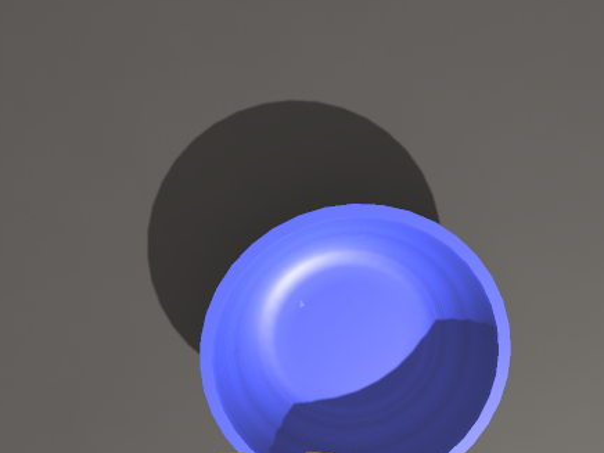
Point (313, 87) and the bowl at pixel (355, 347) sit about 7cm from each other.
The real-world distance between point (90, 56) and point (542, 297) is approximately 13cm.
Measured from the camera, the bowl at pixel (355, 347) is 19cm away.
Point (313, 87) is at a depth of 18cm.
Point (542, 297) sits 19cm from the camera.
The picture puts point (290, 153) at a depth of 18cm.
